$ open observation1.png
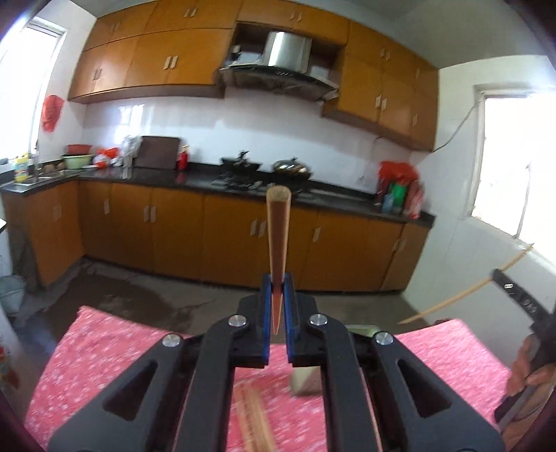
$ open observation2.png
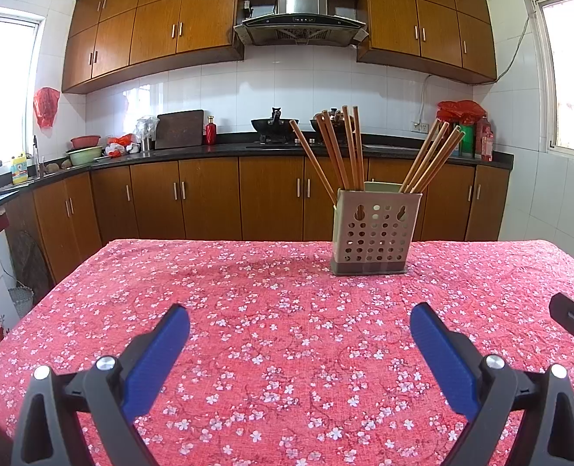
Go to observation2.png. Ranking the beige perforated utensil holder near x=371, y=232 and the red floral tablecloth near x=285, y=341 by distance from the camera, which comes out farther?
the beige perforated utensil holder
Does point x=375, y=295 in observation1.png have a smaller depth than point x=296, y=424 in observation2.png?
no
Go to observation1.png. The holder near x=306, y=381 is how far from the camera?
0.29 m
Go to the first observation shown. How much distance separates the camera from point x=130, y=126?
1.56 m
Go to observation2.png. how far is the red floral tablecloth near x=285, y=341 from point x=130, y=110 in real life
2.48 m
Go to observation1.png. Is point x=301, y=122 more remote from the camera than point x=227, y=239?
yes
